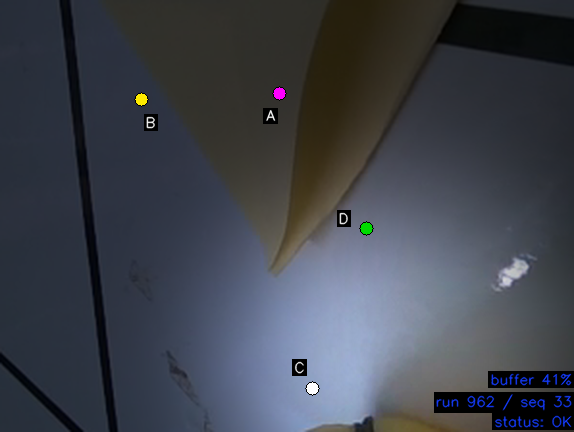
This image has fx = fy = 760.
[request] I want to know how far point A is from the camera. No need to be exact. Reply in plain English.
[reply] I'd say 4 inches.
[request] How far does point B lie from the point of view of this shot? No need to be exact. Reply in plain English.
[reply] I'd estimate 5 inches.
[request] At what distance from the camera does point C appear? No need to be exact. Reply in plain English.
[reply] That's 4 inches.
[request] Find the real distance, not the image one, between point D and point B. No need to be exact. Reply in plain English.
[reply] That's roughly 2 inches.
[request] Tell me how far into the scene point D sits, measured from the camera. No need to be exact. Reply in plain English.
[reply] Around 3 inches.
